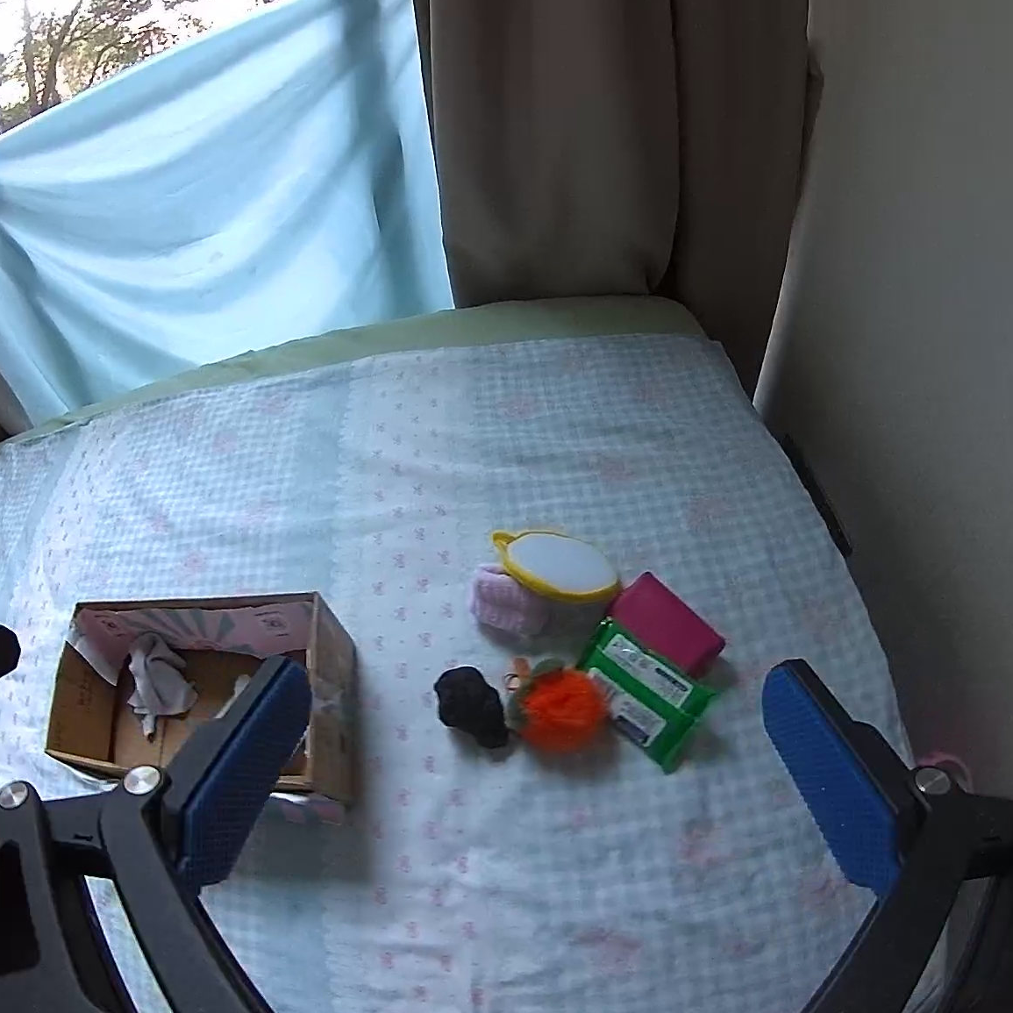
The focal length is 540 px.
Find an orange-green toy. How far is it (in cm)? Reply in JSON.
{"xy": [558, 709], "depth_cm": 40.2}
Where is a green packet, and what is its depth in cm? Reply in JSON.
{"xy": [655, 705], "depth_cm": 41.3}
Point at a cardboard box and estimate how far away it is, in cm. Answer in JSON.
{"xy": [222, 638], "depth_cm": 46.3}
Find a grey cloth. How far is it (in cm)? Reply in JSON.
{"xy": [617, 67], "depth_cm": 53.2}
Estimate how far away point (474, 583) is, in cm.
48.0
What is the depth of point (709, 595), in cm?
50.6
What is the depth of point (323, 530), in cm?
58.9
